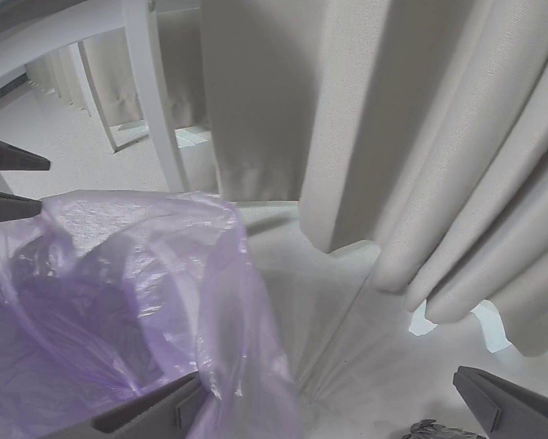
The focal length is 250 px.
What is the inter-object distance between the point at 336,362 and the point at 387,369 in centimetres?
7.9

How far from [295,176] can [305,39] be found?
0.233m

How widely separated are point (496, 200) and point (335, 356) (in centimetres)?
29.3

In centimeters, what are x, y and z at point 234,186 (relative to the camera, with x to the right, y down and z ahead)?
(-7.5, -6.2, 48.9)

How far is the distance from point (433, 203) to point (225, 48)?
0.327 metres

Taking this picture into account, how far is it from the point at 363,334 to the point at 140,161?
0.681 metres

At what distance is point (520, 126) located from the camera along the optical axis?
13.3 centimetres

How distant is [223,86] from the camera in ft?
1.154

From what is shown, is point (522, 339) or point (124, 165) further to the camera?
point (124, 165)

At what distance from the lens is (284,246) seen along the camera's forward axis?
0.463m

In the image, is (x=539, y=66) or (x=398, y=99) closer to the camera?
(x=539, y=66)

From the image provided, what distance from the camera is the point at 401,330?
340 millimetres

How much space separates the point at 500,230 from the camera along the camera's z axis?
0.637ft

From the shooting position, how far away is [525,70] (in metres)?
0.112

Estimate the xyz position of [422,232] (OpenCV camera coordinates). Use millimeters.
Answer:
(172, 12, 258)

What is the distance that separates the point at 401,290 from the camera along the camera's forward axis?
37.1cm

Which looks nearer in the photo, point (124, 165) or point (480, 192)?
point (480, 192)

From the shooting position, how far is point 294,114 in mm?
378

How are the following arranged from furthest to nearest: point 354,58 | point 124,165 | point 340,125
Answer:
point 124,165
point 340,125
point 354,58

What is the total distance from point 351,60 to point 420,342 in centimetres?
40.1

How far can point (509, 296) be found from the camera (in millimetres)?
281

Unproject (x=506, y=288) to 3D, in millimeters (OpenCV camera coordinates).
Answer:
(375, 107, 285)

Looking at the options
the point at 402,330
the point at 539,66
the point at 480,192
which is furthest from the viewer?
the point at 402,330
